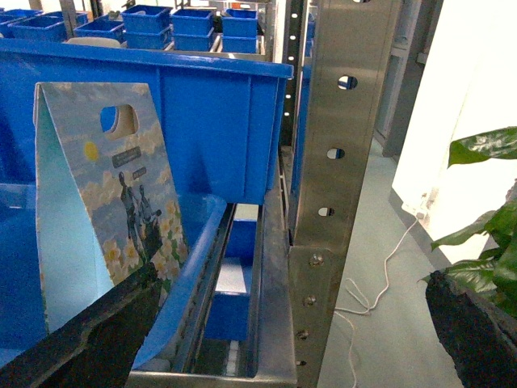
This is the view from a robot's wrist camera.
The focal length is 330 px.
From the lens, the flower gift bag seen at [108, 217] is about 0.188 m away.
The left/right displacement of the flower gift bag seen at [108, 217] relative to the tool tip is 0.101 m to the left.
